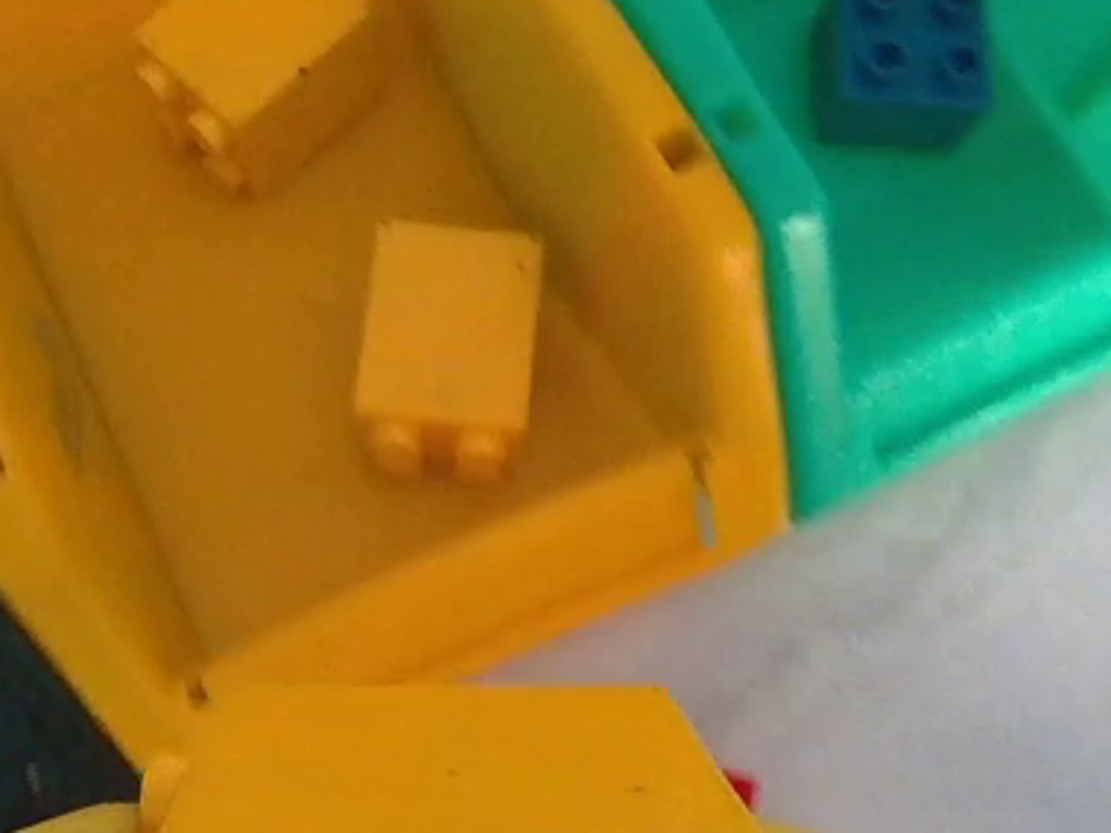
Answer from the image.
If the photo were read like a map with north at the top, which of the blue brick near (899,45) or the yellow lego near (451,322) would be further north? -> the blue brick
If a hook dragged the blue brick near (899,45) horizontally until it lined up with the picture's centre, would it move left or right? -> left
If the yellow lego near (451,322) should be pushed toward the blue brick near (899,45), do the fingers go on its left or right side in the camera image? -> left
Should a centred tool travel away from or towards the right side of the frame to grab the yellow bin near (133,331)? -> away from
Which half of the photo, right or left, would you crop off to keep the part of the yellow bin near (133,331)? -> right
